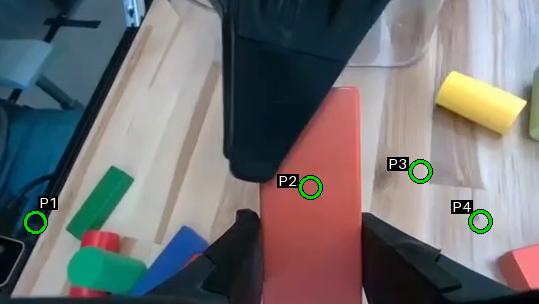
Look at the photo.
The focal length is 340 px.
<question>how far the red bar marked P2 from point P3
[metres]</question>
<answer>0.214</answer>
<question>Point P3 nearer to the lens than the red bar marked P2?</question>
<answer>No.</answer>
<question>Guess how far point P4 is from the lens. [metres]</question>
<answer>0.248</answer>
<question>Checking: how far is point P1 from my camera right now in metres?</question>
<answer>0.353</answer>
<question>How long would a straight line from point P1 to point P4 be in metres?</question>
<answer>0.414</answer>
